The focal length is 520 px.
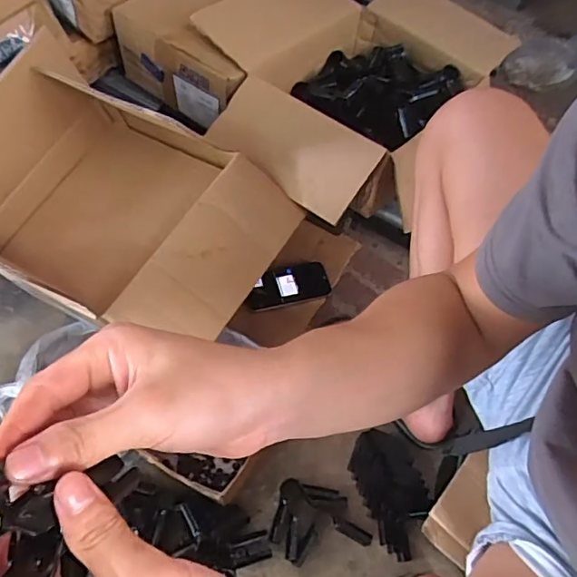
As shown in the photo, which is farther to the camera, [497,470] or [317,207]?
[317,207]

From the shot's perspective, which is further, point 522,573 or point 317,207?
point 317,207

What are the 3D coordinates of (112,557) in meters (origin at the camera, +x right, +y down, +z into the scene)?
(-0.071, 0.108, 0.211)

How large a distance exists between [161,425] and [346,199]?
56.5cm

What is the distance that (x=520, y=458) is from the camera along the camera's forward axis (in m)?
0.526

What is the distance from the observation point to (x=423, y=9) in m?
1.035

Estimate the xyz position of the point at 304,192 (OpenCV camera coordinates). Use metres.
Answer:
(0.023, -0.140, 0.770)

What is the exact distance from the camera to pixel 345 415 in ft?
1.050

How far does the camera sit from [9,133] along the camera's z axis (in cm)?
77.0

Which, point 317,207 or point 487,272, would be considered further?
point 317,207

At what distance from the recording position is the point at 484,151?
20.65 inches

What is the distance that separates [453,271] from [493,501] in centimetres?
27.2

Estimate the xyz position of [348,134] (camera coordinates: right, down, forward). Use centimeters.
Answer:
(9.1, -23.2, 79.2)

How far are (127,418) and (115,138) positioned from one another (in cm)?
73.7

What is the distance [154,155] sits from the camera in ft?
2.870

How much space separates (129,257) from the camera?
0.790 meters

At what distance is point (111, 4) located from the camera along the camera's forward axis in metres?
0.935

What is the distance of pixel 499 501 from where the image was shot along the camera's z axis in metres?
0.533

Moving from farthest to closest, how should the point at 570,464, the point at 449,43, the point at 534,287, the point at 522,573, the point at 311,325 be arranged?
1. the point at 449,43
2. the point at 311,325
3. the point at 522,573
4. the point at 570,464
5. the point at 534,287

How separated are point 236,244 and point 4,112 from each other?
38.3 cm

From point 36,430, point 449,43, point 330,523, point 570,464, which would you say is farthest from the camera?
point 449,43

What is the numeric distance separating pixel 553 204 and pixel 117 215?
666mm

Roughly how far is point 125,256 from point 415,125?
537 millimetres
